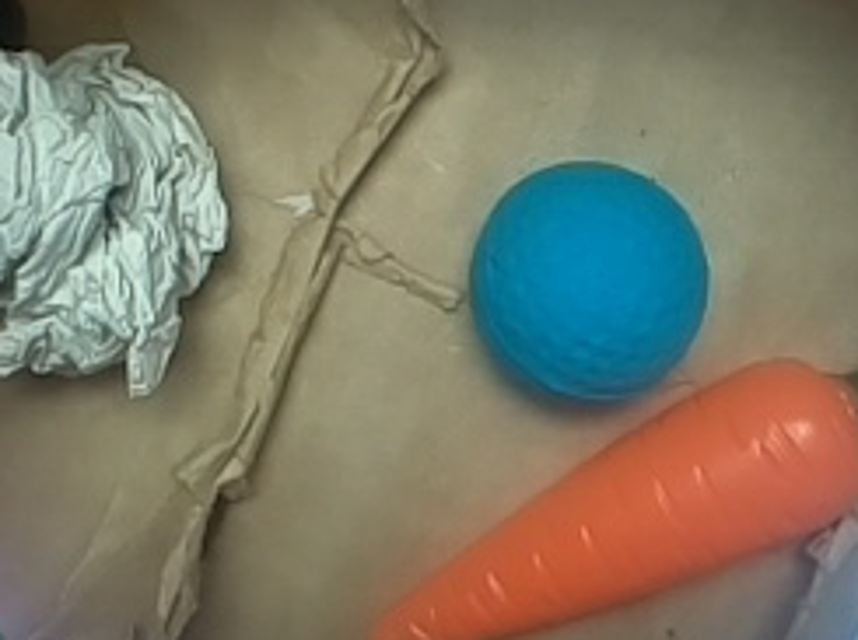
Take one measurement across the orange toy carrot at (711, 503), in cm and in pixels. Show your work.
Physical size ≈ 2.9 cm
Edge pixels: (667, 406), (738, 562)
Size in pixels = sqrt((738 - 667)^2 + (562 - 406)^2) = 171 px
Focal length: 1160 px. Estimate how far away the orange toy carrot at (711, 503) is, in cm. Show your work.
Distance = focal length * physical size / size in pixels = 1160 * 2.9 / 171 = 19.7 cm
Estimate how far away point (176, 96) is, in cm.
20.5
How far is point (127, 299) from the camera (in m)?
0.186
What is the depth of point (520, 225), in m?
0.188
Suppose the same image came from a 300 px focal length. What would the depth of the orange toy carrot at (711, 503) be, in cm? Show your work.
Distance = focal length * physical size / size in pixels = 300 * 2.9 / 171 = 5.1 cm
